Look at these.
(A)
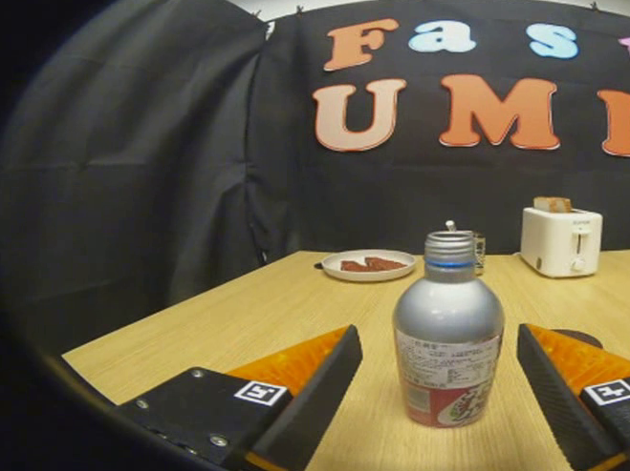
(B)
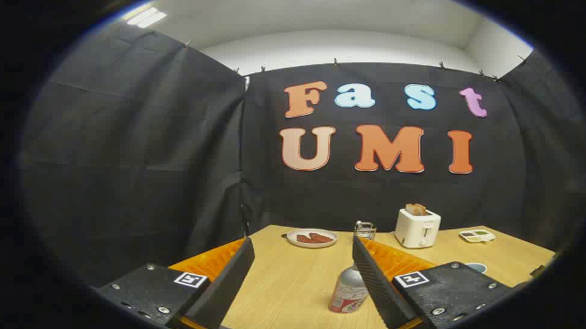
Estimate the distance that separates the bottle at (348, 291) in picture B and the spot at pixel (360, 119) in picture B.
That's roughly 33.6 inches.
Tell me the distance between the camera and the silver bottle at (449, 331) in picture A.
It's roughly 5.8 inches from the lens.
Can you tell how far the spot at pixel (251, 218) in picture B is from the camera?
Its depth is about 41.5 inches.
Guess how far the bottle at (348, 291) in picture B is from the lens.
Roughly 10.2 inches from the viewpoint.
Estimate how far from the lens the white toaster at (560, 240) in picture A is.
Around 16.7 inches.
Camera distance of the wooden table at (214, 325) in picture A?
Approximately 16.2 inches.
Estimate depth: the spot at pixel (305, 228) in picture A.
Approximately 38.6 inches.
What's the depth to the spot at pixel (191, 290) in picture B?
Looks like 2.4 inches.
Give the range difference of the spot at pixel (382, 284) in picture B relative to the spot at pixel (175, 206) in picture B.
I'd say -28.7 inches.
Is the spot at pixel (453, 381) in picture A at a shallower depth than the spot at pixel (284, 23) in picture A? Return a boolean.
true
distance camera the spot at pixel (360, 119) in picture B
About 35.8 inches.
